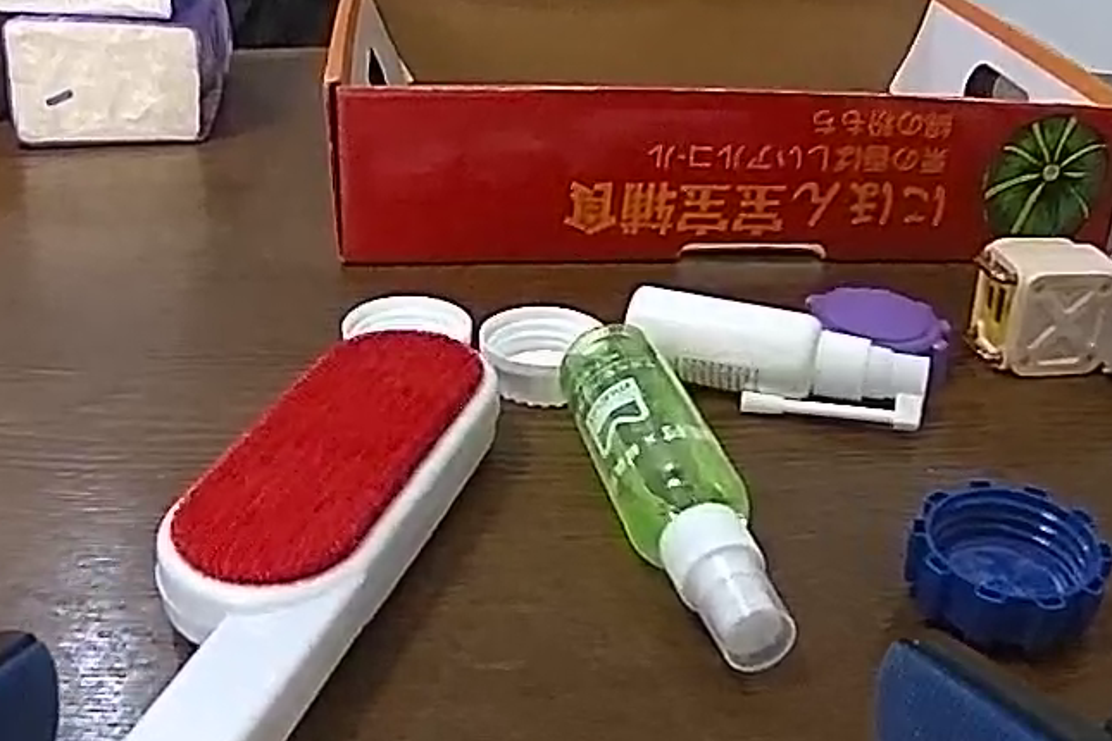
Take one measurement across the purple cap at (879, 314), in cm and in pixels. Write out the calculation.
Real size: about 4.9 cm
Edges: (816, 294), (951, 338)
Size in pixels = sqrt((951 - 816)^2 + (338 - 294)^2) = 142 px
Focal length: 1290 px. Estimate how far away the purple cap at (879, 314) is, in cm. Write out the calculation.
Distance = focal length * real size / size in pixels = 1290 * 4.9 / 142 = 44.5 cm
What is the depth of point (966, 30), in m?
0.636
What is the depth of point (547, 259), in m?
0.499
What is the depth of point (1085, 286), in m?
0.408
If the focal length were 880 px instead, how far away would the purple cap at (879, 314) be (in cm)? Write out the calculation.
Distance = focal length * real size / size in pixels = 880 * 4.9 / 142 = 30.4 cm
